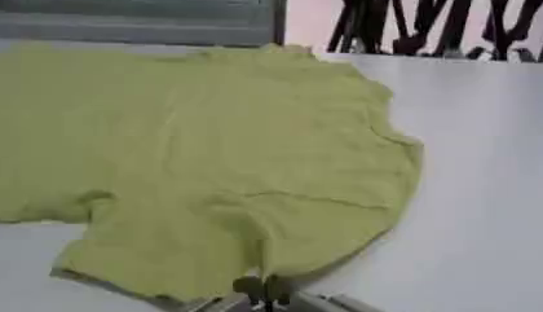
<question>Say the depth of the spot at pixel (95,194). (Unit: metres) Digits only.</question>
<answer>0.313</answer>
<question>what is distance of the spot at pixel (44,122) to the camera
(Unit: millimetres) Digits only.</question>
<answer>436</answer>
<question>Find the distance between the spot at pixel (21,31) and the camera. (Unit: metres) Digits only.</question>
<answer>1.240</answer>
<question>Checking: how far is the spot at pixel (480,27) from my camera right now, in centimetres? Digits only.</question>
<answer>134.9</answer>
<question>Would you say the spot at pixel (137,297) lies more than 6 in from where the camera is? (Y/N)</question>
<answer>Y</answer>
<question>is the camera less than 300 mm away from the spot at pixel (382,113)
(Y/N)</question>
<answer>N</answer>
